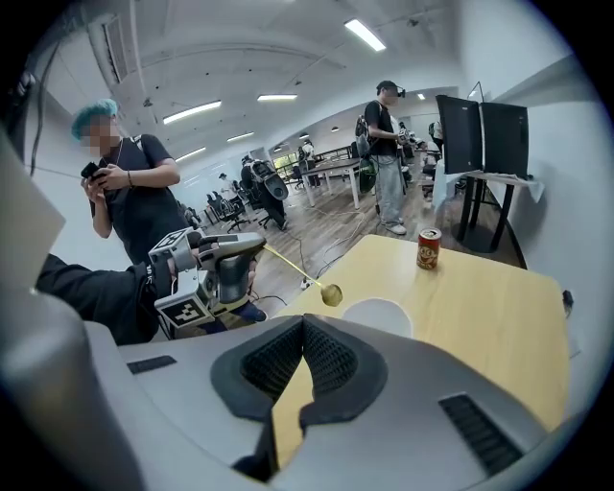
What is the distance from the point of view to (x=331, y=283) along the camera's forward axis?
37.7cm

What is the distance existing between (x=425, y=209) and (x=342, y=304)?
2.189 metres

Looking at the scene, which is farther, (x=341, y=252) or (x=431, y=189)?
(x=431, y=189)

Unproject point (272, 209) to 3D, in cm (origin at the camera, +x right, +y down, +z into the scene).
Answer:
(-54.6, -55.8, 245.9)

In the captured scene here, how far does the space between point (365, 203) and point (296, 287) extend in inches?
75.09

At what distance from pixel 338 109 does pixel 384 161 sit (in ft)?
13.114

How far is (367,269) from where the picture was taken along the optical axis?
14.46 inches

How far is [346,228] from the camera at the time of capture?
6.351 ft

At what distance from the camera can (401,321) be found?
16.1 centimetres

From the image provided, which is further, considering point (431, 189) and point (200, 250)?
point (431, 189)

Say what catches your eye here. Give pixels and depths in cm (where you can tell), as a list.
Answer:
- cup (376, 316): 18.2 cm
- person (129, 197)

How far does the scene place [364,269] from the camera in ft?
1.227

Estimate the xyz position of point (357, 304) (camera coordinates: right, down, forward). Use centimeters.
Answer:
(8.1, 9.6, 20.4)

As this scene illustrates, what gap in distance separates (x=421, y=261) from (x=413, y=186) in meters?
3.086

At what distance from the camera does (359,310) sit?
7.83 inches

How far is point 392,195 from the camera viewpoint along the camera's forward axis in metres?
1.419

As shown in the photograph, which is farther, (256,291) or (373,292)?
(256,291)

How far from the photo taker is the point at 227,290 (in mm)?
195
